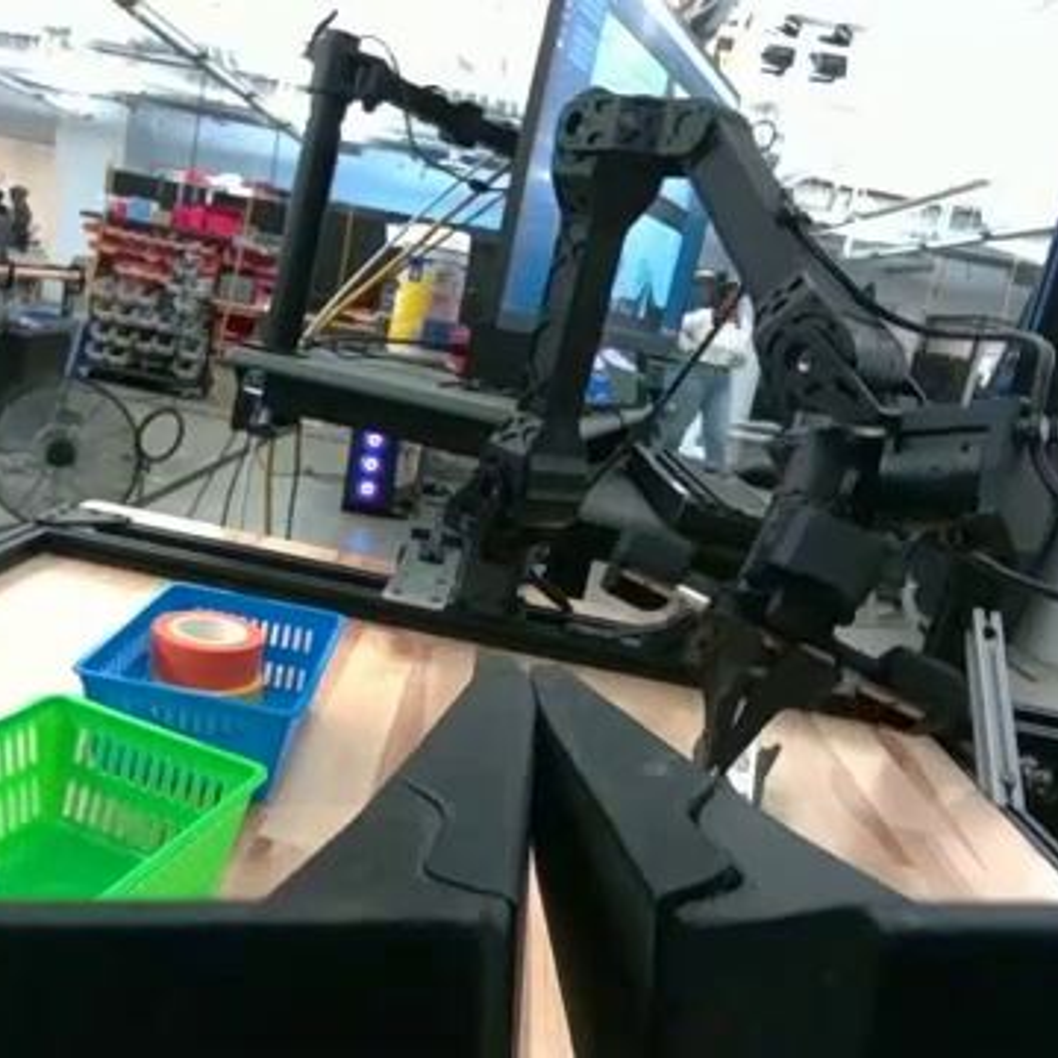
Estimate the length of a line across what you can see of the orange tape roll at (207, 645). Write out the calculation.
Physical size: about 6.2 cm
Opposite edges: (149, 647), (261, 656)
Size in the image = sqrt((261 - 149)^2 + (656 - 647)^2) = 112 px
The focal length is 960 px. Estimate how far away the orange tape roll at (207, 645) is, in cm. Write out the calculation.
Depth = focal length * physical size / size in the image = 960 * 6.2 / 112 = 53.1 cm
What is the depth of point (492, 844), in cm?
6.6
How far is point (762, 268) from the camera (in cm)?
55.0
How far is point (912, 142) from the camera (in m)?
4.008
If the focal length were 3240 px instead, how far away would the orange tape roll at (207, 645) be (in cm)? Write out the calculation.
Depth = focal length * physical size / size in the image = 3240 * 6.2 / 112 = 179.4 cm
